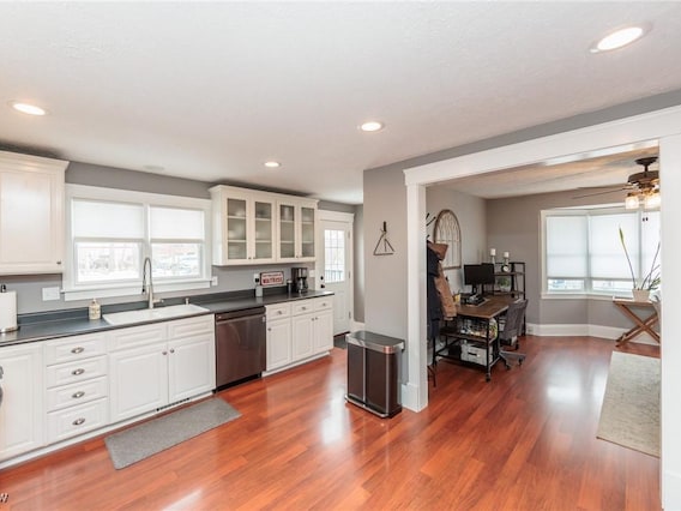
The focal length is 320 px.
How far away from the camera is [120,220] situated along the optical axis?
10.5ft

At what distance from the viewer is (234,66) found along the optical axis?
1.46 meters

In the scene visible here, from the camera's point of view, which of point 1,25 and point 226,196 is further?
point 226,196

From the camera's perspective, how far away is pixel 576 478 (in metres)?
2.23

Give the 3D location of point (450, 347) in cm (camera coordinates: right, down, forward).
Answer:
(154, 130, 458)

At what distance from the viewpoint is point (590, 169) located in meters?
4.02

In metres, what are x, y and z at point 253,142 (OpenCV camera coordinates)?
(-0.70, -0.90, 2.49)

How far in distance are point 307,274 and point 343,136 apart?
279cm

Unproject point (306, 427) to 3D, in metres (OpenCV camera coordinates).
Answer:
(-0.31, 1.51, 2.78)

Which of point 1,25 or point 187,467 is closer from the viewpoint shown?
point 1,25

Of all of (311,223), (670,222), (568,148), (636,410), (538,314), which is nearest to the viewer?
(670,222)

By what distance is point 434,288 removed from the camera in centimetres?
369

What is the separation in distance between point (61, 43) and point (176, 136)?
107 cm

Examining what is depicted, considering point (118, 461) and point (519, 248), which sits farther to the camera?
point (519, 248)

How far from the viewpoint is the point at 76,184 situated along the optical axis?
2.89 m

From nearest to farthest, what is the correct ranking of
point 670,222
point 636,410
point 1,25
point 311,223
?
1. point 1,25
2. point 670,222
3. point 636,410
4. point 311,223

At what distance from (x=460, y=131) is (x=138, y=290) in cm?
345

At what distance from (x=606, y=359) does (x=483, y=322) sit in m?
1.96

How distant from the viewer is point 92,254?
9.96ft

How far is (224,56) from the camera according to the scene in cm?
138

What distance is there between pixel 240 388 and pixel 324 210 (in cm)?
305

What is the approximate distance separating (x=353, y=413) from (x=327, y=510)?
1167mm

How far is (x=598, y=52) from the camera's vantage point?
1.48 m
